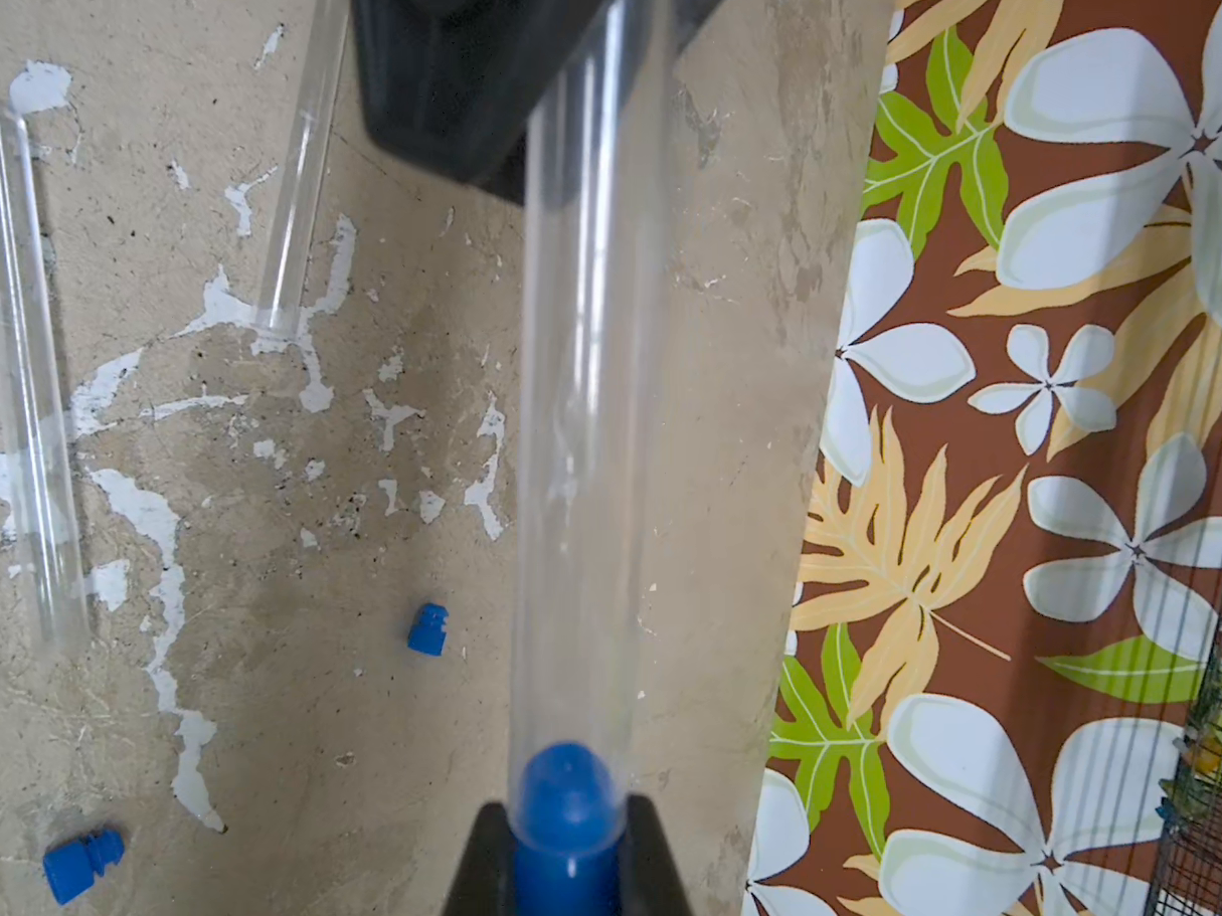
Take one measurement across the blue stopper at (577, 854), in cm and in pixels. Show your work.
Actual size ≈ 1.2 cm
Opposite edges: (515, 854), (617, 855)
Apparent size = sqrt((617 - 515)^2 + (855 - 854)^2) = 102 px
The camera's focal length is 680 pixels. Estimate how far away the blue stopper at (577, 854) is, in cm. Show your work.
Distance from the camera = focal length * actual size / apparent size = 680 * 1.2 / 102 = 8.0 cm
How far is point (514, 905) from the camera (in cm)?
7.9
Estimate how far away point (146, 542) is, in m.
0.231
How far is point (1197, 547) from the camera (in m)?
0.468
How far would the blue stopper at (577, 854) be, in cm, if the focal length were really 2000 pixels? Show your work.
Distance from the camera = focal length * actual size / apparent size = 2000 * 1.2 / 102 = 23.5 cm
